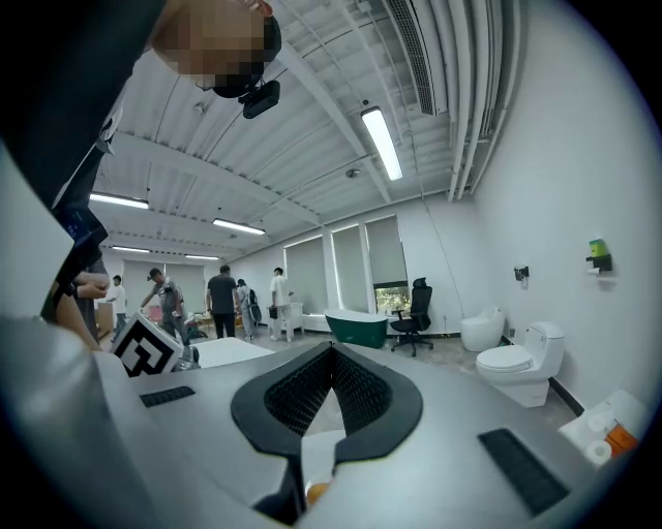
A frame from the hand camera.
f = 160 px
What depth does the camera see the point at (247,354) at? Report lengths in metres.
It's about 1.41 metres away.
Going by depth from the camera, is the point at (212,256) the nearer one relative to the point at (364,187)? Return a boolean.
False
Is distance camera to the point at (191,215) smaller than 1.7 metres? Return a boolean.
False
